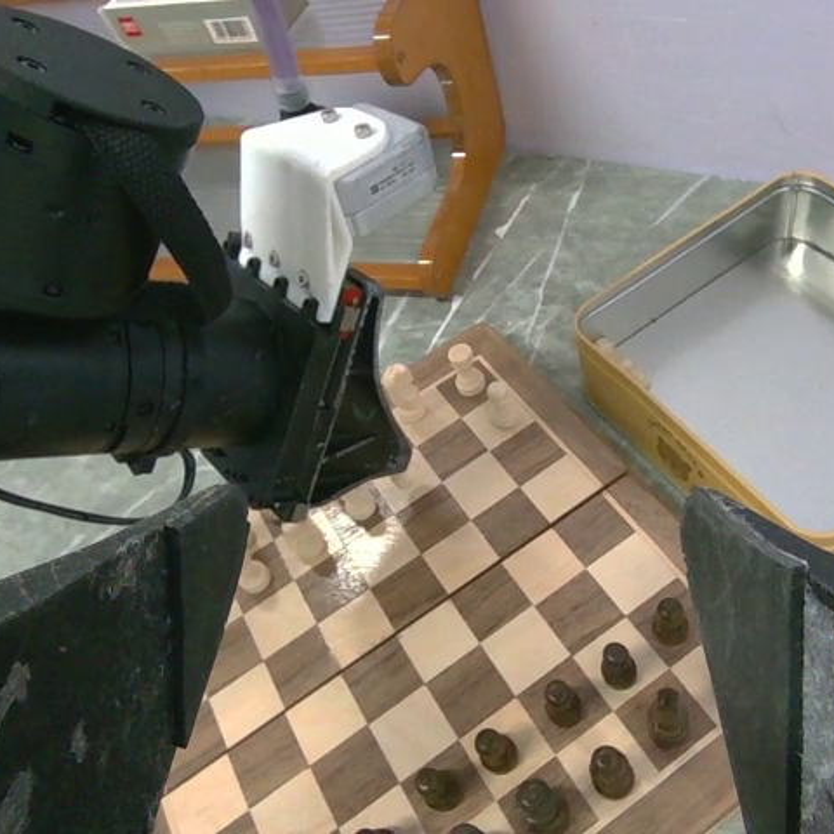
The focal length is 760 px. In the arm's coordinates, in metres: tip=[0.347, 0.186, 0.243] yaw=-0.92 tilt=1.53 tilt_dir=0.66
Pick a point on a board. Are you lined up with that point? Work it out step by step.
Board: at (398, 647)
Where the gripper would land if lowered straight down: (575, 764)
Offset right in the picture ≈ -0.081 m
Offset up in the picture ≈ 0.055 m
Picture right, in the arm's axes = (cos(yaw), sin(yaw)) = (cos(-0.92), sin(-0.92)) = (0.606, -0.796)
Picture up, in the arm's axes = (-sin(yaw), cos(yaw)) = (0.796, 0.606)
Move = offset right × picture right + offset up × picture up = -0.081 × (0.606, -0.796) + 0.055 × (0.796, 0.606) = (-0.005, 0.098) m
Target = tip + move = (0.347, 0.186) + (-0.005, 0.098) = (0.342, 0.284) m
Distance to move = √((-0.005)² + 0.098²) = 0.098 m
Lined up (within 0.02 m)? 0.098 ≥ 0.02, so no
